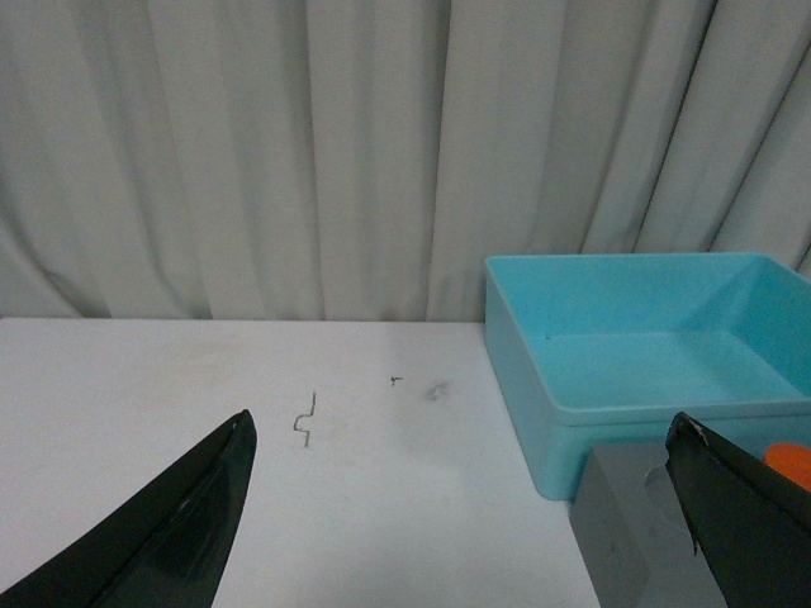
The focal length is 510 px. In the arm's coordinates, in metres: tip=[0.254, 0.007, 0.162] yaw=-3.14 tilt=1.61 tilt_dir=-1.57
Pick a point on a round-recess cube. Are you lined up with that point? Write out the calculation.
Round-recess cube: at (627, 533)
Going straight down, the gripper lands: below the image
Error right in the image ≈ 0.124 m
Error up in the image ≈ 0.113 m
Image right, in the arm's axes = (cos(yaw), sin(yaw)) = (cos(-3.14), sin(-3.14)) = (-1.000, -0.002)
Image up, in the arm's axes = (-sin(yaw), cos(yaw)) = (0.002, -1.000)
Move = error right * image right + error up * image up = 0.124 * (-1.000, -0.002) + 0.113 * (0.002, -1.000) = (-0.124, -0.113) m
Goal = tip + move = (0.254, 0.007) + (-0.124, -0.113) = (0.130, -0.106) m
Length of the move = sqrt((-0.124)^2 + (-0.113)^2) = 0.168 m
Lined up (within 0.02 m)? 0.168 >= 0.02, so no
